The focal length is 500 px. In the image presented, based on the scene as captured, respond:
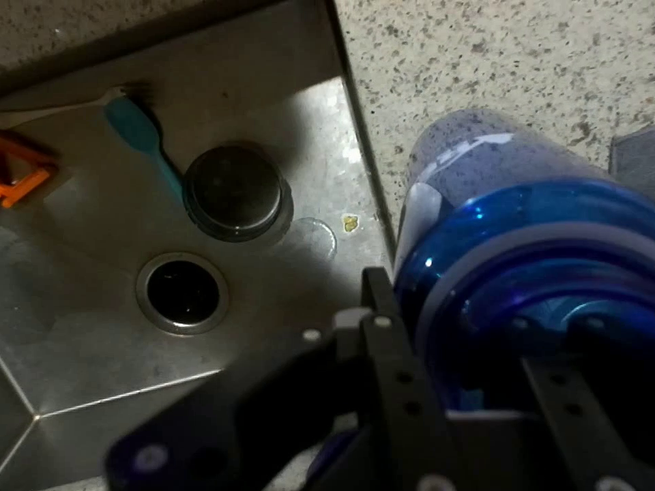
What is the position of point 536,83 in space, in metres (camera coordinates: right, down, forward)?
(0.153, -0.119, 0.375)

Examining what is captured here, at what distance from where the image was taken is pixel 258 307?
620 millimetres

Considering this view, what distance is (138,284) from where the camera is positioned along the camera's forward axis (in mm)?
604

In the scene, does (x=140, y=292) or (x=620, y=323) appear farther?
(x=140, y=292)

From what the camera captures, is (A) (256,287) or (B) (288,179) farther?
(A) (256,287)

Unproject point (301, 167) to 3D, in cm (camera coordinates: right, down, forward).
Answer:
(-2.9, -8.7, 55.3)

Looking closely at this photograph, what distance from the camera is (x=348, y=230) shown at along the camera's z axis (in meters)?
0.585

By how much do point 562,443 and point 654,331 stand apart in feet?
0.200

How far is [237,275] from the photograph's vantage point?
60.4cm

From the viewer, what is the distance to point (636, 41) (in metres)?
0.367

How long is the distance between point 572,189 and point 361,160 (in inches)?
16.70

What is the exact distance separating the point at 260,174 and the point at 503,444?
1.570ft

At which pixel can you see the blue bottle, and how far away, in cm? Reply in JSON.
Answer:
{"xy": [557, 211], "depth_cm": 13.1}

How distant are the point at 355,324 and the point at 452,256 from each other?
1.27 inches

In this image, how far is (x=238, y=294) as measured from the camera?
0.614 m

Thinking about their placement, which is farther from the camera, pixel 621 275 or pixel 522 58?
pixel 522 58

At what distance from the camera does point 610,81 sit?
377mm

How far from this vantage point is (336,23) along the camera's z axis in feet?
1.214
